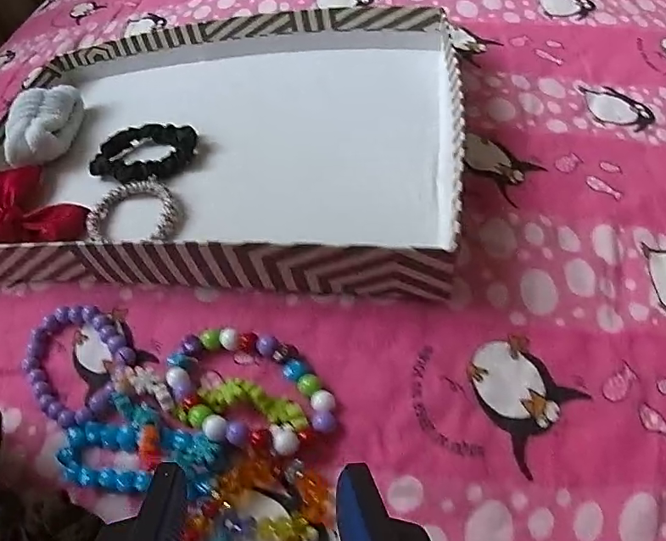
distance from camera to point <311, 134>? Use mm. about 313 mm
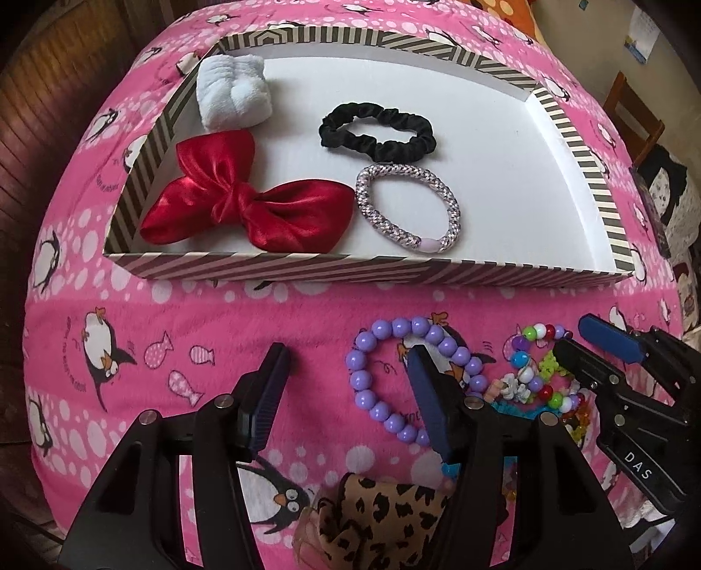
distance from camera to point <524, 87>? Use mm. about 185 mm
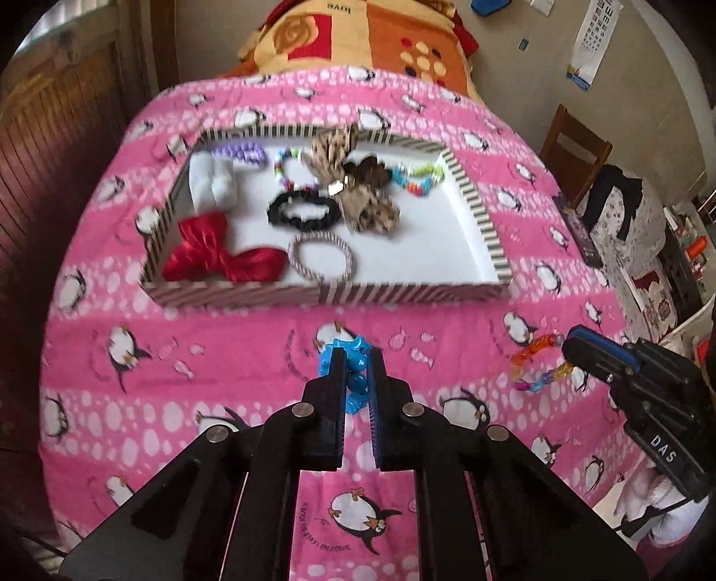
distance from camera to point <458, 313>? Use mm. about 252 mm
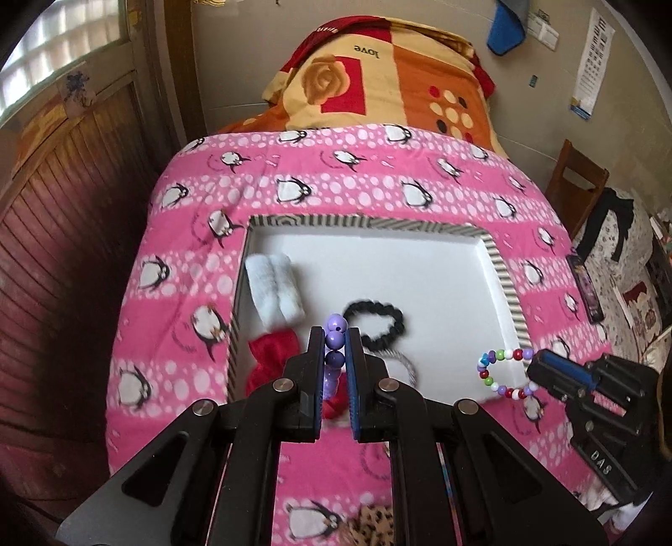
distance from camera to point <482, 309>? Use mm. about 297 mm
